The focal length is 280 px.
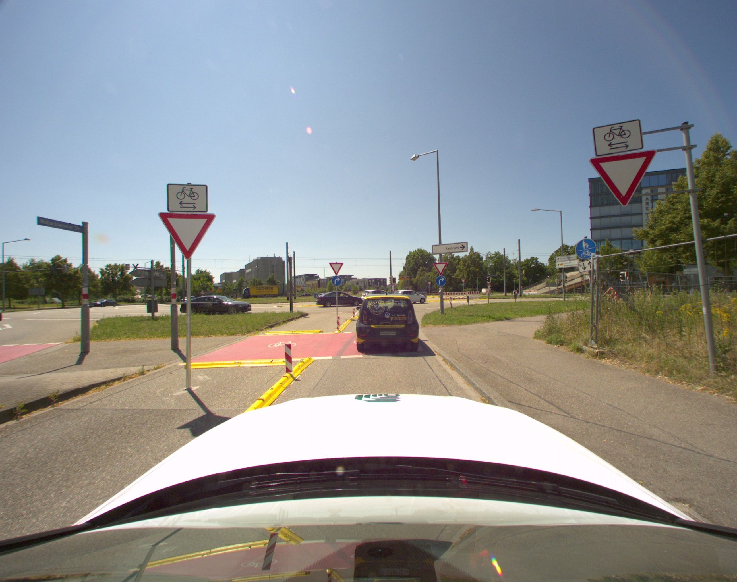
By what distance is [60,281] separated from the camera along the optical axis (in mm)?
50373

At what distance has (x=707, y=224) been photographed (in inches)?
887

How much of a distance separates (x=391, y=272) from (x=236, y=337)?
43.8 metres

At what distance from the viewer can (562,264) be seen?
1144 inches

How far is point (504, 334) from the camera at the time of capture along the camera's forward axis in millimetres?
8698

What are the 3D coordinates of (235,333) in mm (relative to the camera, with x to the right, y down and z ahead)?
(-5097, 1599, 10192)

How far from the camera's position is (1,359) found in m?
7.04

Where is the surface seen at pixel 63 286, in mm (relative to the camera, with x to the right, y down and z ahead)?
(-55790, -442, 49671)

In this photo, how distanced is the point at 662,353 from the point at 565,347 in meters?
1.69

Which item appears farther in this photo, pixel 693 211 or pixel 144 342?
pixel 693 211

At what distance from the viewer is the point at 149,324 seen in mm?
12692

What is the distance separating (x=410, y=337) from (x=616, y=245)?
235ft

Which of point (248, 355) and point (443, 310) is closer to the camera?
point (248, 355)

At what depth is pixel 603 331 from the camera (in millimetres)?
5769

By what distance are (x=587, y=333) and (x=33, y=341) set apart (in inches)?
687

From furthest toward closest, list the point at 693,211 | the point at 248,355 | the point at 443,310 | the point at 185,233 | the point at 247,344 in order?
the point at 693,211, the point at 443,310, the point at 247,344, the point at 248,355, the point at 185,233

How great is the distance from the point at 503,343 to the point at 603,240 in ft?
275

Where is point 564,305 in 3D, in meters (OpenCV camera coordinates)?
(5.64, 0.47, 8.16)

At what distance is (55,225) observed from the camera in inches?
275

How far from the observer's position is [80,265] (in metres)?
61.0

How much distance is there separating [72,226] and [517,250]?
152 ft

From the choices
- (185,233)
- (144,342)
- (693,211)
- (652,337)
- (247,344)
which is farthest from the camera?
(693,211)

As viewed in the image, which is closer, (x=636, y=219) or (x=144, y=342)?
(x=144, y=342)
